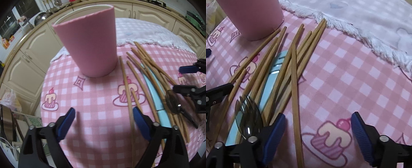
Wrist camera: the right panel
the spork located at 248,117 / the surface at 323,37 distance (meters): 0.132
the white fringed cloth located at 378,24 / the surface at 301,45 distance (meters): 0.121
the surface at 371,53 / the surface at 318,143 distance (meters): 0.123
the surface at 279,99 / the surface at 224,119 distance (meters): 0.092
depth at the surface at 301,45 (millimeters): 155
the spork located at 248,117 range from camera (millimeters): 114
